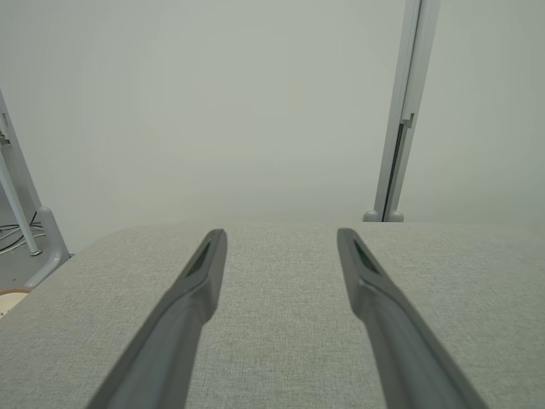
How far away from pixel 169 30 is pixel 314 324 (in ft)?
2.255

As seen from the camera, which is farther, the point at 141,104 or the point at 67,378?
the point at 141,104

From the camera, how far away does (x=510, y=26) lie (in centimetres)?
57.8

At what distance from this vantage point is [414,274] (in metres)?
0.309

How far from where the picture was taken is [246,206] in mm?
811

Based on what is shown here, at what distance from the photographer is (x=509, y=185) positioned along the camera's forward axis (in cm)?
72.2

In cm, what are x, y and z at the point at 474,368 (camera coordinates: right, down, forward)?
(16.0, 12.9, 20.1)

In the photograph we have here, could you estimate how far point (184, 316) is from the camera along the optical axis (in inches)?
2.77

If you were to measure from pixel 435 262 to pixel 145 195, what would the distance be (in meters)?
0.751

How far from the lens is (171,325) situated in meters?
0.067

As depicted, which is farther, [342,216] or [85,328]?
[342,216]

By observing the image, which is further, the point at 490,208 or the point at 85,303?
the point at 490,208

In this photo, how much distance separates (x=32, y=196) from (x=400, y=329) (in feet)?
3.455

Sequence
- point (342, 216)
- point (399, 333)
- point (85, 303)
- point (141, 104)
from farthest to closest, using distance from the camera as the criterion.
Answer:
point (342, 216), point (141, 104), point (85, 303), point (399, 333)

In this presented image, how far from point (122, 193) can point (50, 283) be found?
501 mm

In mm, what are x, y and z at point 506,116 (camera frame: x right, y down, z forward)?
(576, -219, 652)

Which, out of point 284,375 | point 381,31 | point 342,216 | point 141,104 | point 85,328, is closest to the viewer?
point 284,375

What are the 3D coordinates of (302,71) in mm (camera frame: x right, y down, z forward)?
(71, -308, 657)

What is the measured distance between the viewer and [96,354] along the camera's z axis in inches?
9.38

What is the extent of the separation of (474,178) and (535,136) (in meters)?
0.172

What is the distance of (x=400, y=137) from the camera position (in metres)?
0.714

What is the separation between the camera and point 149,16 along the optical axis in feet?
2.076

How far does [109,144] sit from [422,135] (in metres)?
0.810
